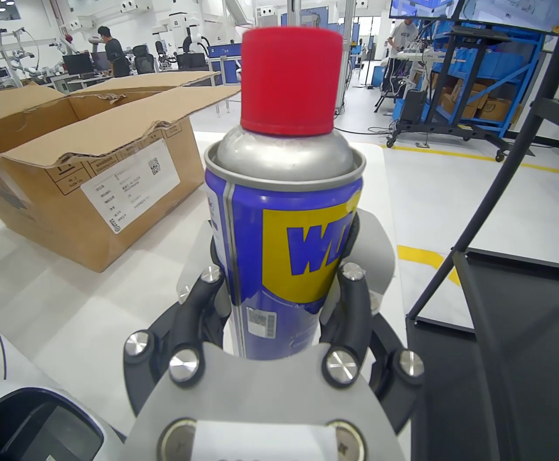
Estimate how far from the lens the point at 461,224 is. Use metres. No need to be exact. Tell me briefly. 1.18 metres or so.
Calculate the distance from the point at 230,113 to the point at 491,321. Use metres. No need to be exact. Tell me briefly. Somewhere around 3.52 metres.
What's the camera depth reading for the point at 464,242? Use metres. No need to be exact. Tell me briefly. 0.48 metres.
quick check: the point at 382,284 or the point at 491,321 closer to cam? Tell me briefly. the point at 382,284
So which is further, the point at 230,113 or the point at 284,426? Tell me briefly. The point at 230,113 is more distant.
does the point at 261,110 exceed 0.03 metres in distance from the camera yes
